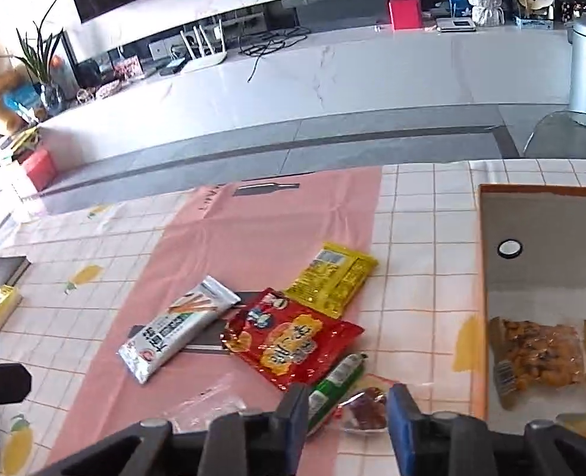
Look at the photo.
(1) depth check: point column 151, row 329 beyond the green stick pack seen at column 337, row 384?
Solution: Yep.
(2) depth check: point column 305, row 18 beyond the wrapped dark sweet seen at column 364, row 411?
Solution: Yep.
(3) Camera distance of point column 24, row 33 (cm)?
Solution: 200.4
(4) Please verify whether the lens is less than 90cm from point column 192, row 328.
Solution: Yep.
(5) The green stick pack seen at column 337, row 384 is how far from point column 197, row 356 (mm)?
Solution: 163
